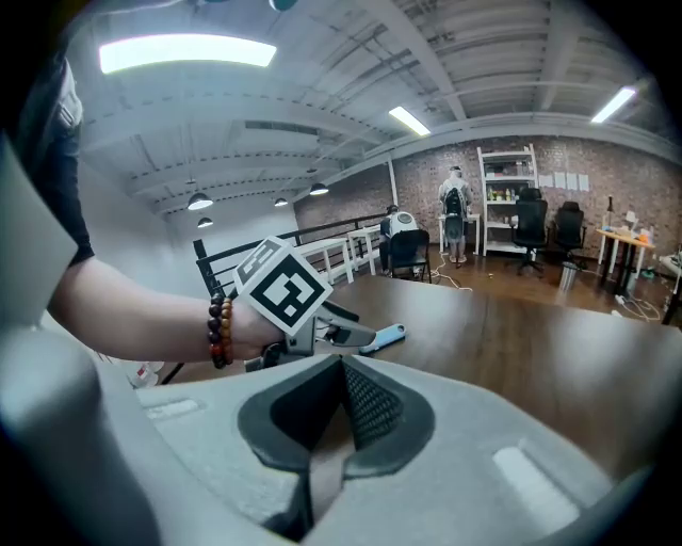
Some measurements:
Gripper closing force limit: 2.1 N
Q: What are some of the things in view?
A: Tables, office chairs, shelves, people, ceiling lights, a gripper
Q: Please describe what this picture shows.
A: A wide fisheye view of a workshop-like room, with an arm working a hand-held gripper over a brown table and people near desks and shelves in the background.
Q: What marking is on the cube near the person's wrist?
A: It has a black and white square marker pattern on its face.
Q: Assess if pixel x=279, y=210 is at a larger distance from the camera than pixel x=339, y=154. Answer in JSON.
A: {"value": true}
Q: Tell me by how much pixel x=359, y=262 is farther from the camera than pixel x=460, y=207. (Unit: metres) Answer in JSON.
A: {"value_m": 1.21}
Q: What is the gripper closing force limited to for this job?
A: 2.1 N
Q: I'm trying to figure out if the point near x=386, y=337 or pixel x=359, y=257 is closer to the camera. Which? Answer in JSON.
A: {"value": "point near x=386, y=337"}
